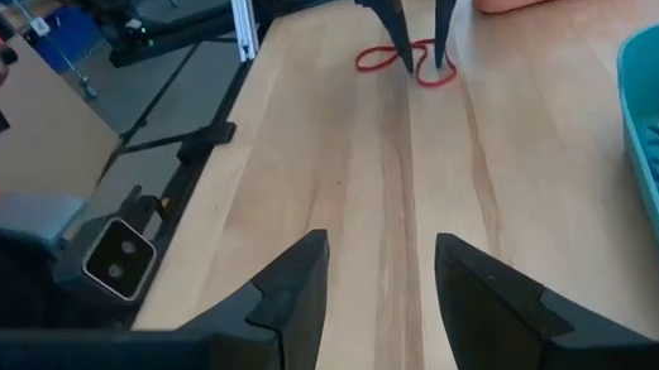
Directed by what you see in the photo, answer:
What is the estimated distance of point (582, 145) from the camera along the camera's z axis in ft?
0.784

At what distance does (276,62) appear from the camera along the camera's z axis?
47.1cm

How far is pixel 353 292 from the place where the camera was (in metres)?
0.226

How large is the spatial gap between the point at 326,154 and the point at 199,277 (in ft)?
0.418

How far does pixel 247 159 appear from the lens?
0.352 meters

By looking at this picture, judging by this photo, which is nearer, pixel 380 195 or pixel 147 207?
pixel 380 195

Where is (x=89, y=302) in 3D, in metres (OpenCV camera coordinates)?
(-0.149, 0.073, 0.259)

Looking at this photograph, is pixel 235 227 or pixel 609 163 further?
pixel 235 227

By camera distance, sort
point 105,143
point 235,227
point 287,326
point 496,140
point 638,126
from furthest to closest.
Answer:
1. point 105,143
2. point 235,227
3. point 496,140
4. point 638,126
5. point 287,326

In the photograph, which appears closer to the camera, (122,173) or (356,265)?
(356,265)

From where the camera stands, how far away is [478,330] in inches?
3.08

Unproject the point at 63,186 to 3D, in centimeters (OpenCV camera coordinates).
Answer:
(-128.3, 0.6, 201.7)

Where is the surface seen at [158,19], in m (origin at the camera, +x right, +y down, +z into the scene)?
(-0.275, -0.268, 0.664)

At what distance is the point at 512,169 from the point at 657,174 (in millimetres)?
72

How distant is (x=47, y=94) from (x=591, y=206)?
8.222 ft

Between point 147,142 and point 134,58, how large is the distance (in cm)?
178.8

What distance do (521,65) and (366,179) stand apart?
0.157 meters

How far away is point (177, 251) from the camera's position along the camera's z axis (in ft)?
0.990

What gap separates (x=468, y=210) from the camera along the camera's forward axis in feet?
0.774

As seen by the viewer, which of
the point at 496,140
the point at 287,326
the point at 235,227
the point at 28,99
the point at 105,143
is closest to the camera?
the point at 287,326

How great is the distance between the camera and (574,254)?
196mm

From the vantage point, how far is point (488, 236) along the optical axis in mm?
219

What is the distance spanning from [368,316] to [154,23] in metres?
0.623
